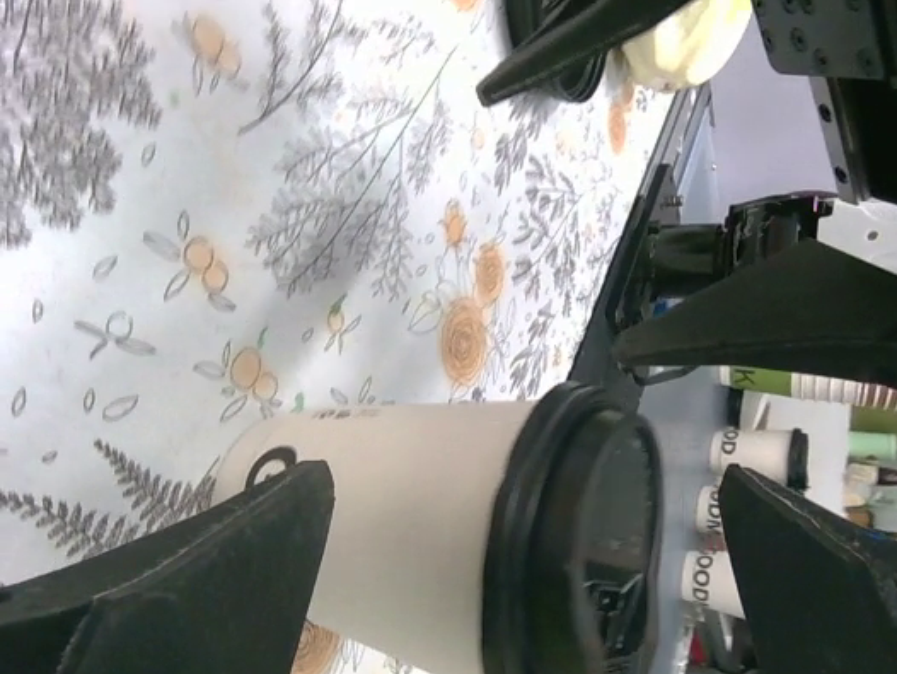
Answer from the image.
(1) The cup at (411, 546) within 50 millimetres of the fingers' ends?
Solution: Yes
